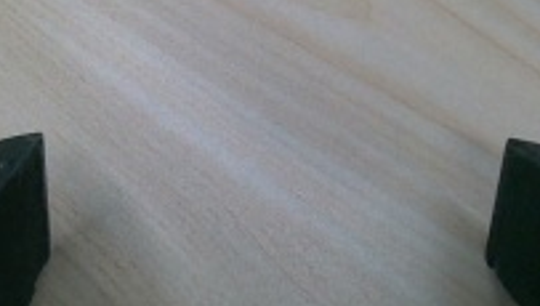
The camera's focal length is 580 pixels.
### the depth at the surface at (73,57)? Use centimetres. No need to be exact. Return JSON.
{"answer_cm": 12}

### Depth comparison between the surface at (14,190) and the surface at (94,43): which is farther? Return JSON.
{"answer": "surface at (94,43)"}

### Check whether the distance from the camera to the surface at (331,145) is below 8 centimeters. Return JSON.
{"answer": false}

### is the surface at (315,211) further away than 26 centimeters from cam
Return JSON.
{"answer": false}

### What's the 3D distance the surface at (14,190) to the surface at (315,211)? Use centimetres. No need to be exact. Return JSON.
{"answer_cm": 6}

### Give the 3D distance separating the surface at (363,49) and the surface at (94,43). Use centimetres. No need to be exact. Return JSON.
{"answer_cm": 6}

